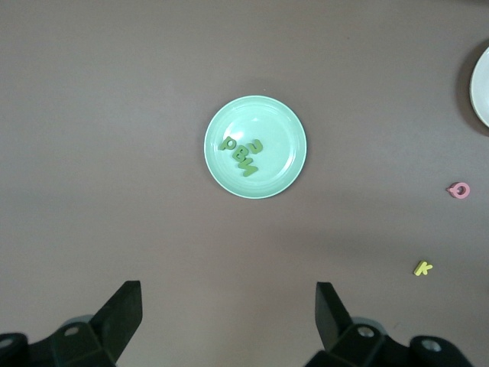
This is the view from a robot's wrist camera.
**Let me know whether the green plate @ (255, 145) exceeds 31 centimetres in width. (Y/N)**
N.

